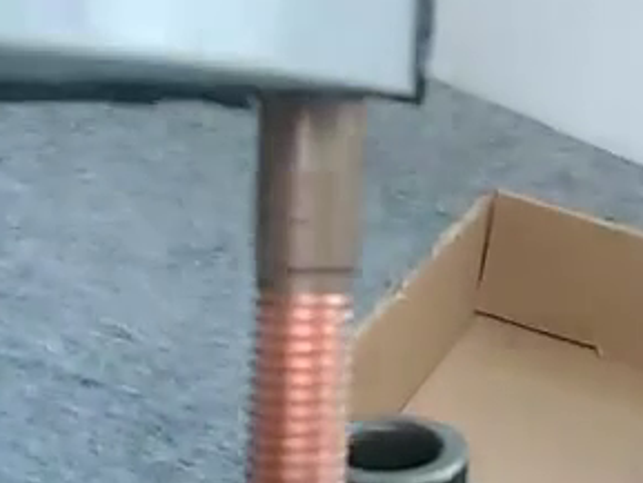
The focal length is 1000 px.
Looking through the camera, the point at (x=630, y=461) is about 309 millimetres away.
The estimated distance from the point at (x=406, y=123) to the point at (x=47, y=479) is 296 millimetres.
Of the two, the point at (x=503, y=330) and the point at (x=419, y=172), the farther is the point at (x=419, y=172).
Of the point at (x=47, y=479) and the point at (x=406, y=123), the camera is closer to the point at (x=47, y=479).
